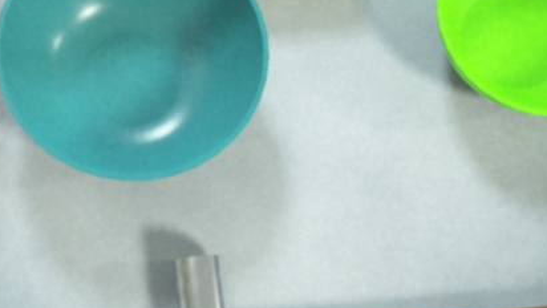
<question>What is the distance between the camera and the bowl near (541,17)?</question>
<answer>The camera is separated from the bowl near (541,17) by 20.6 in.</answer>
<question>distance from camera to pixel (116,129)?</question>
<answer>From the lens, pixel (116,129) is about 17.8 in away.</answer>
<question>From the camera, how far is pixel (287,59)?</question>
<answer>Measured from the camera, pixel (287,59) is 19.3 in away.</answer>
<question>I need the actual distance from the bowl near (541,17) to pixel (73,120), not the on-screen one.</question>
<answer>Pixel (73,120) lies at a distance from the bowl near (541,17) of about 11.3 in.</answer>
<question>Camera-to-pixel (290,246) range?</question>
<answer>Along the camera's viewing axis, pixel (290,246) is 18.0 in out.</answer>
